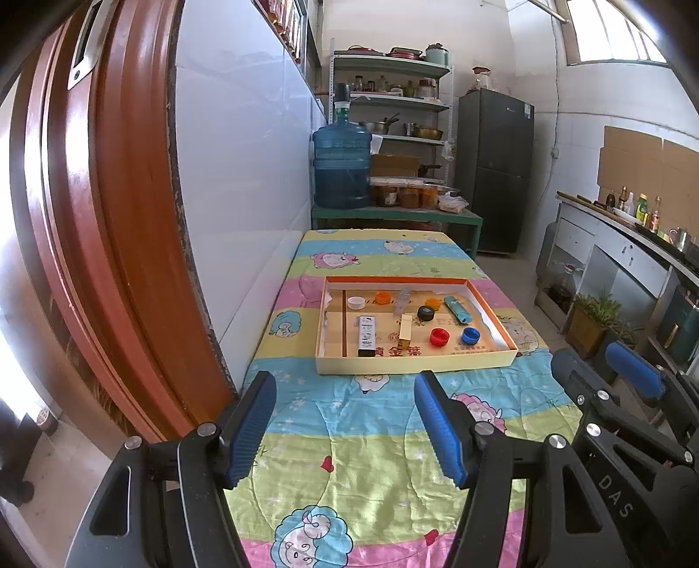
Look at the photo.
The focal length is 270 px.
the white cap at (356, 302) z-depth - 48 centimeters.
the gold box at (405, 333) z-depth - 40 centimeters.
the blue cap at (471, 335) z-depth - 41 centimeters.
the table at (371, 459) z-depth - 25 centimeters.
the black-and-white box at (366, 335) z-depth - 40 centimeters.
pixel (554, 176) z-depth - 156 centimeters.
